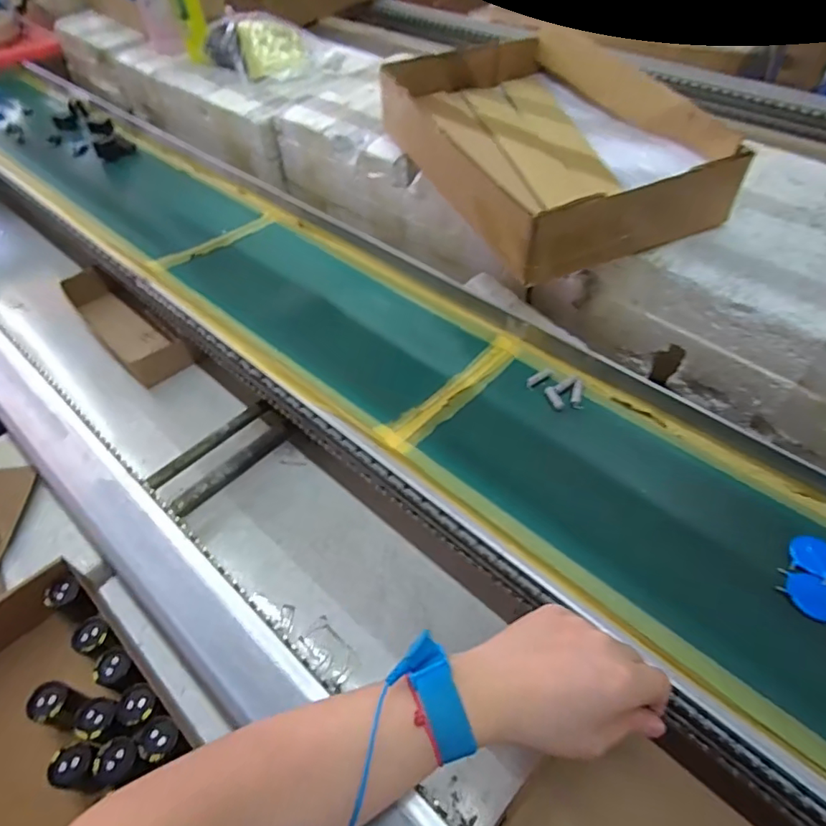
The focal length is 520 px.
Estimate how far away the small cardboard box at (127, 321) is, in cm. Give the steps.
Edges: (75, 274), (175, 374)
Actual span ≈ 18.8 cm
Span in the image = sqrt((175 - 75)^2 + (374 - 274)^2) = 141 px
Depth = focal length * actual span / span in the image = 520 * 18.8 / 141 = 69.3 cm
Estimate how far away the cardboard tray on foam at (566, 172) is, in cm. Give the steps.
Edges: (403, 151), (752, 151)
Actual span ≈ 39.0 cm
Span in the image = 752 - 403 = 349 px
Depth = focal length * actual span / span in the image = 520 * 39.0 / 349 = 58.1 cm
